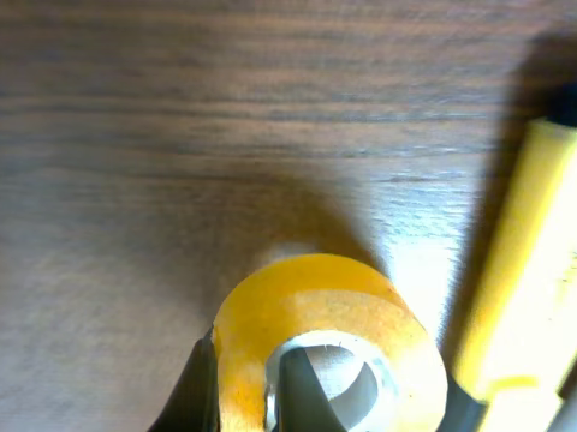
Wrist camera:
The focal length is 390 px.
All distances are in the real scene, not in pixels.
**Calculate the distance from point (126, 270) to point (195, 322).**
Approximately 25 mm

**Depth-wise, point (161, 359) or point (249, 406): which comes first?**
Point (249, 406)

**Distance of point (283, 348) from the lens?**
Approximately 81 mm

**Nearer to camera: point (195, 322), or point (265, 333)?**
Point (265, 333)

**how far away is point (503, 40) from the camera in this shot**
Approximately 85 mm

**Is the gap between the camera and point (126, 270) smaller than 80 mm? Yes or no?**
No

